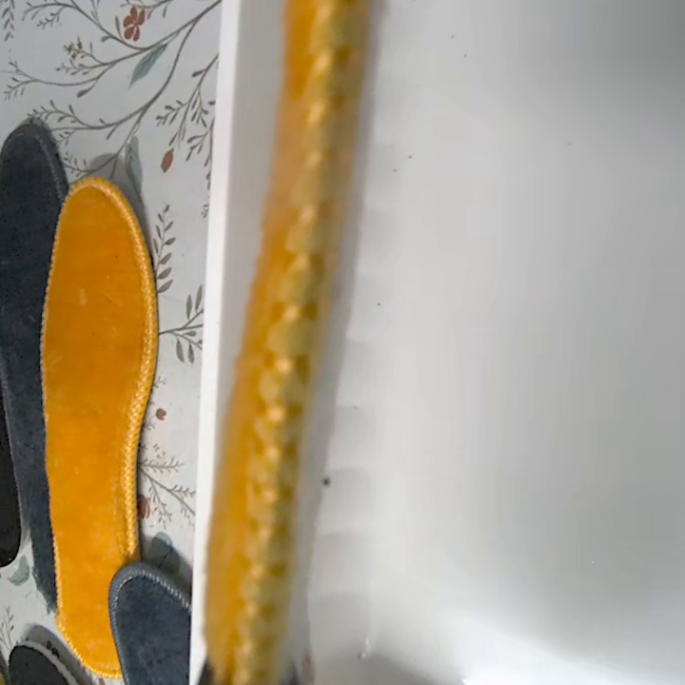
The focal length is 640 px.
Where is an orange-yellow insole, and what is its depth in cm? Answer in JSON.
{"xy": [104, 299], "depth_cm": 31.5}
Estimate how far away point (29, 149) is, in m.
0.355
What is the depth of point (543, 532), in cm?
19.4
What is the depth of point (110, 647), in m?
0.324
